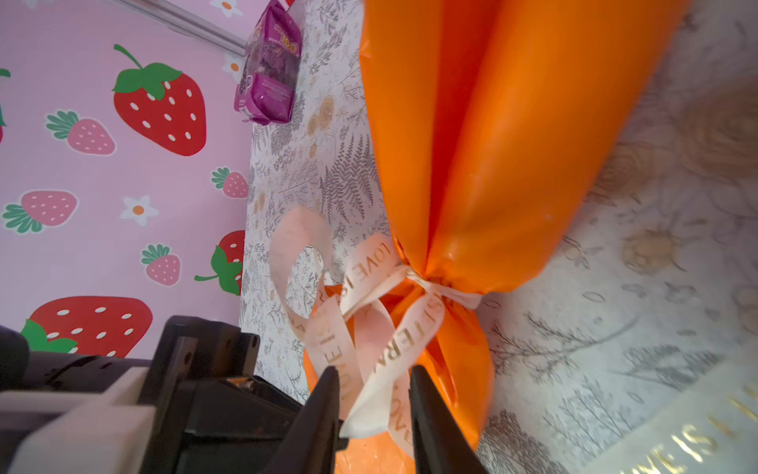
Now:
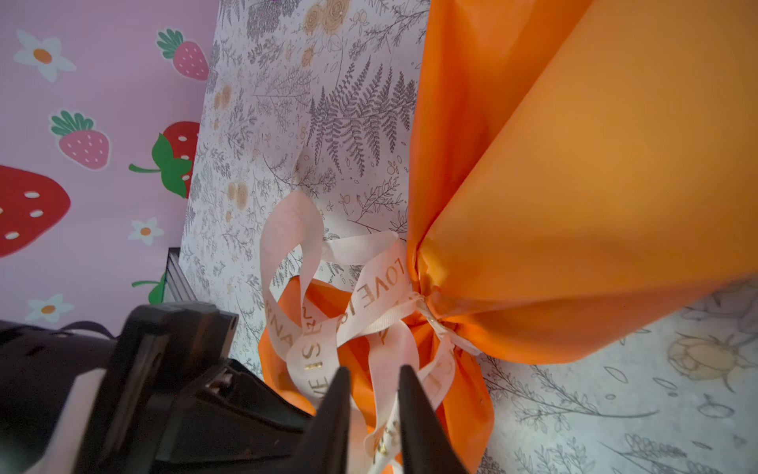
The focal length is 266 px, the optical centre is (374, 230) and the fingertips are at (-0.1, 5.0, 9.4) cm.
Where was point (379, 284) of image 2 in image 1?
[370, 262]
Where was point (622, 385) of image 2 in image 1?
[602, 305]
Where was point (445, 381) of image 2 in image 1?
[438, 319]
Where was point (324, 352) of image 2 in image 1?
[334, 327]
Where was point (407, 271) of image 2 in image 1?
[394, 252]
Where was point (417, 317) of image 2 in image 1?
[408, 283]
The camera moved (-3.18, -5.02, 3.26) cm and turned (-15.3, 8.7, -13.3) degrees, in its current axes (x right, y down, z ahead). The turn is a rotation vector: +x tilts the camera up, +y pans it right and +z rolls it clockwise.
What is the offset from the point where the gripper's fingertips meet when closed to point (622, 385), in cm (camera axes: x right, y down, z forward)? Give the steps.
In image 1: (602, 305)
Lens distortion: small
Corrected for the turn = (602, 305) rotated by (15.3, -8.7, 13.3) degrees = (518, 267)
Parallax in y = 267 - 385 = -118 px
Pixels from centre = 267 - 230 = 37 px
Depth = (focal length · move down - pixels from centre · move ahead) / parallax = (266 · (-5.02) - 37 · 3.26) / (-118) = (-1335.32 - 120.62) / (-118) = -1455.94 / (-118) = 12.3 cm
Right of the camera ≈ 11.5 cm
Down from the camera ≈ 6.7 cm
From the fingertips = (right, down, depth) - fingertips = (11.5, 6.7, 12.3) - (-0.1, 5.0, 9.4) = (11.6, 1.7, 2.9) cm
Would closing now pinch that exact spot? no
